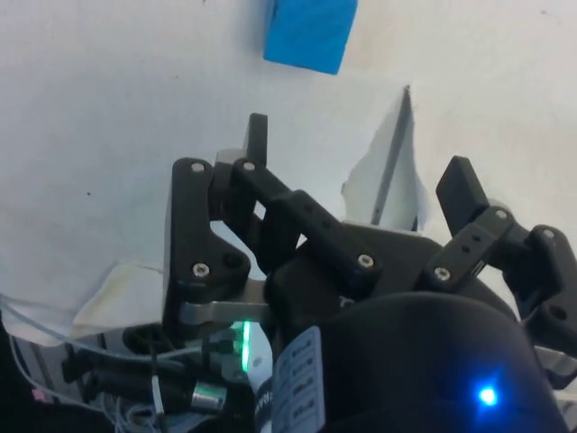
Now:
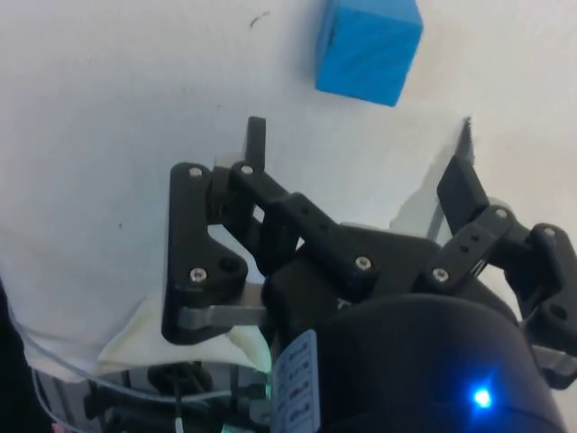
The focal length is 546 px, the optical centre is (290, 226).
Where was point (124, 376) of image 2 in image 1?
[100, 338]
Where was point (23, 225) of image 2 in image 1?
out of view
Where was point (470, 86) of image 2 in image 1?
[407, 56]
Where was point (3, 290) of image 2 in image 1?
out of view
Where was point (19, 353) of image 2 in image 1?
out of view
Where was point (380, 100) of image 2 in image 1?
[324, 69]
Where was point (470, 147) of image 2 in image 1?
[410, 114]
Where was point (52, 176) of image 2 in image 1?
[22, 147]
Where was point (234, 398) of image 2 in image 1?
[206, 354]
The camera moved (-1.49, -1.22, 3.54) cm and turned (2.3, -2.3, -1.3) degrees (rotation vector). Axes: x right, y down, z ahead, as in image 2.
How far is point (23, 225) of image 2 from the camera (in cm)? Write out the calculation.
Same point in image 1: out of view, so can't triangulate
Depth by eye ≈ 46.8 cm
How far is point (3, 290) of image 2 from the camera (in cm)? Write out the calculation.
Same point in image 1: out of view, so can't triangulate
Depth by eye ≈ 52.8 cm
